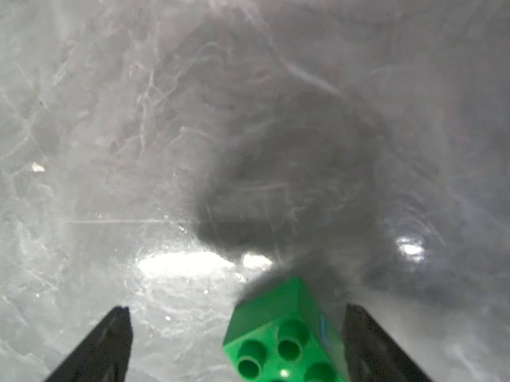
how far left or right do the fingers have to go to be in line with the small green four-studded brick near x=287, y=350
Around 18mm to the right.
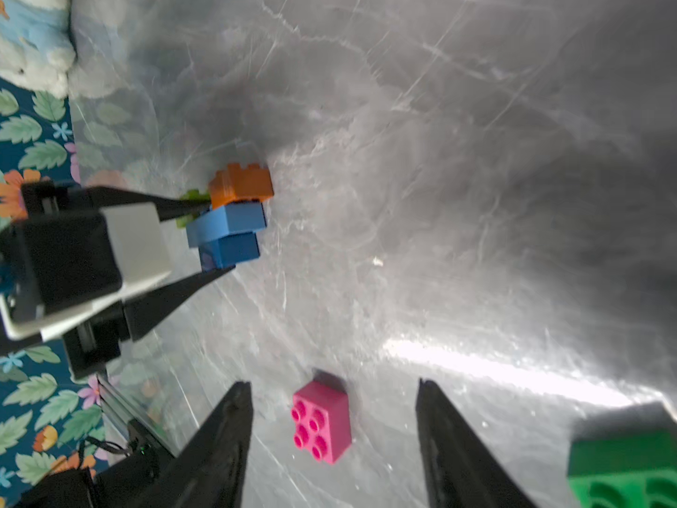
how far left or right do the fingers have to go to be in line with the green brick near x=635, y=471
Around 97mm to the right.
